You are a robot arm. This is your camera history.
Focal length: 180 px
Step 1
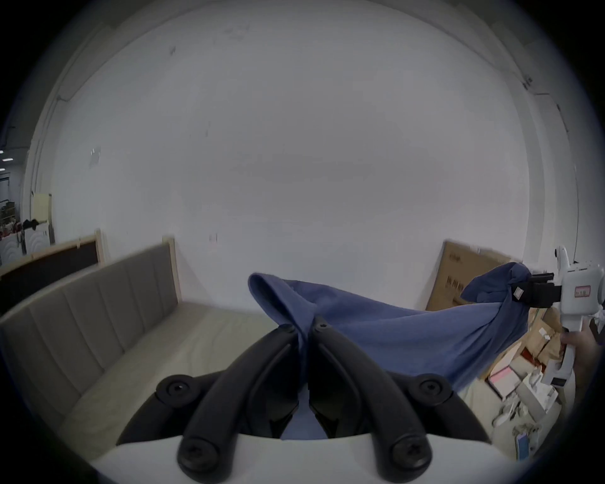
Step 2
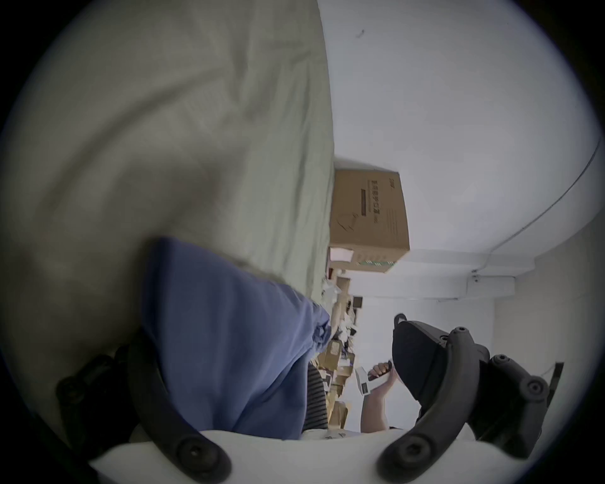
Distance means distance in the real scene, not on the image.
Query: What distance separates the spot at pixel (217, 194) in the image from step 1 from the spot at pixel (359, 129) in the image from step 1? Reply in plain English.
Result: Just about 761 mm.
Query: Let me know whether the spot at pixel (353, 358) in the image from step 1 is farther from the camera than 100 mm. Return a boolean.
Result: false
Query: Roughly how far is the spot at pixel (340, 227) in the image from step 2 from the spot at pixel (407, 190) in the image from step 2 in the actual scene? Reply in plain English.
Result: Close to 757 mm.
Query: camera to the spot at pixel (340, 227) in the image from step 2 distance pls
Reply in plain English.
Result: Roughly 1034 mm from the viewpoint.
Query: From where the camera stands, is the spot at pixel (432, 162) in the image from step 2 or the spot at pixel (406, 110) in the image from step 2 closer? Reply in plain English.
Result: The spot at pixel (406, 110) in the image from step 2 is closer.
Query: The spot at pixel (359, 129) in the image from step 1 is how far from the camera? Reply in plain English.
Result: Close to 727 mm.
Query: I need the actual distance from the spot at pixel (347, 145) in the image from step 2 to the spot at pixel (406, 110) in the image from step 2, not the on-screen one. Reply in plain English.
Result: approx 448 mm
